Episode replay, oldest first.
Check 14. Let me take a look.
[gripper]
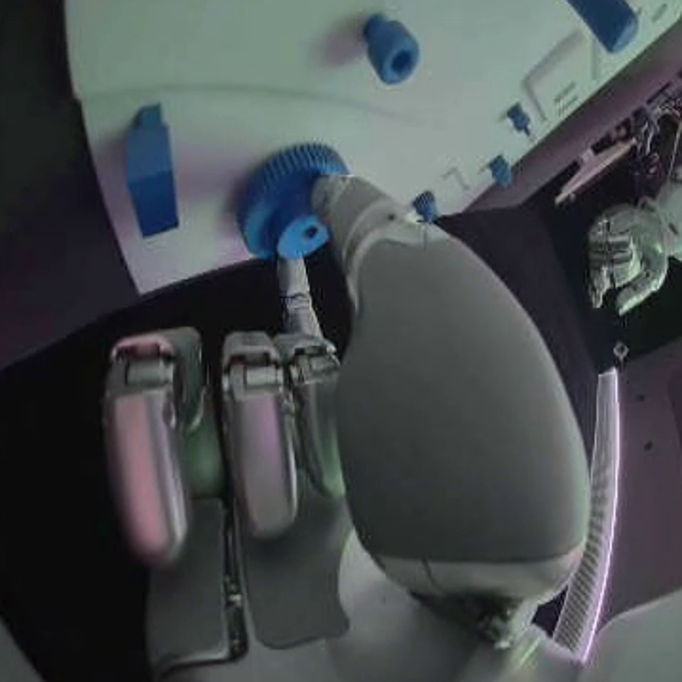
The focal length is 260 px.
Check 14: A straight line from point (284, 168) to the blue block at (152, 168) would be 5.9 cm long.
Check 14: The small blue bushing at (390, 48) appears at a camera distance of 4.7 cm.
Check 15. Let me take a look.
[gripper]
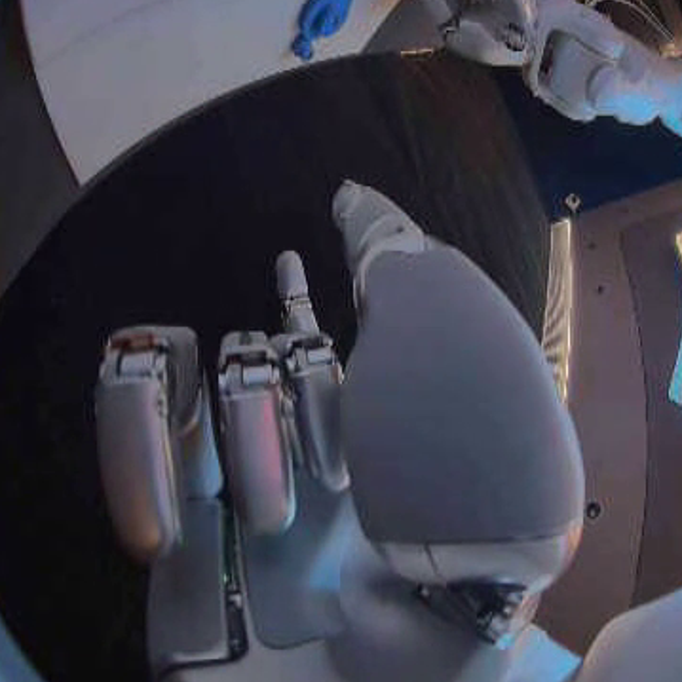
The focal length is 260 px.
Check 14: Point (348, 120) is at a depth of 8.9 cm.
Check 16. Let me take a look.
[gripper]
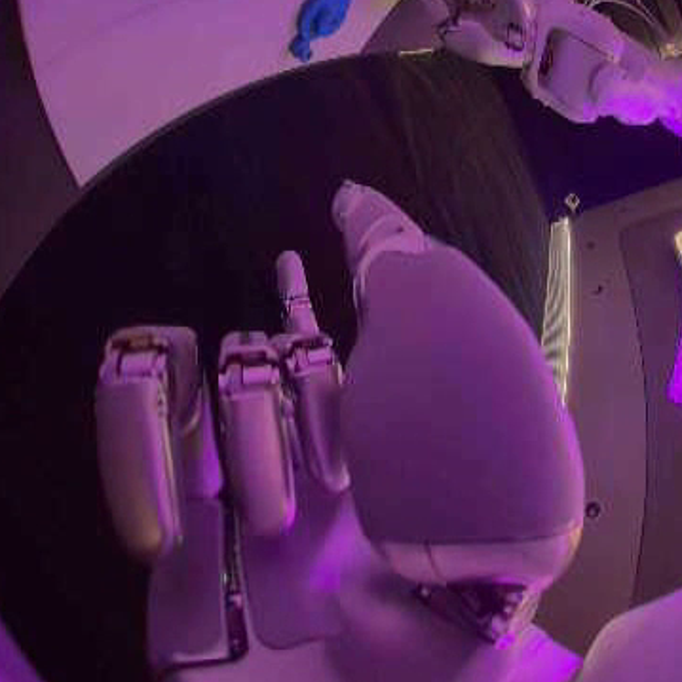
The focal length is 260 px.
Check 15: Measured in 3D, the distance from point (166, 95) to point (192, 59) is 3.1 cm.
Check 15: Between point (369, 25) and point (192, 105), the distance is 24.8 cm.
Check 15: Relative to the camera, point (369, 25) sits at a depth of 23.3 cm.
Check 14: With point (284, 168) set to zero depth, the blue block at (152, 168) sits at -4.8 cm.
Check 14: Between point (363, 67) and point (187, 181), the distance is 7.2 cm.
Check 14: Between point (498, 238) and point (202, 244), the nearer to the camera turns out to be point (202, 244).
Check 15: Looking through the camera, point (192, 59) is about 12.7 cm away.
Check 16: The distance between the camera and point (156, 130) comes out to 15.9 cm.
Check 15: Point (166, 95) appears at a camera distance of 13.6 cm.
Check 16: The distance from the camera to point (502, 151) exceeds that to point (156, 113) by 126.4 cm.
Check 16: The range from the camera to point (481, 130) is 124.9 cm.
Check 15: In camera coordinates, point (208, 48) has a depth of 12.7 cm.
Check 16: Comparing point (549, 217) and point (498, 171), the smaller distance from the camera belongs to point (498, 171).
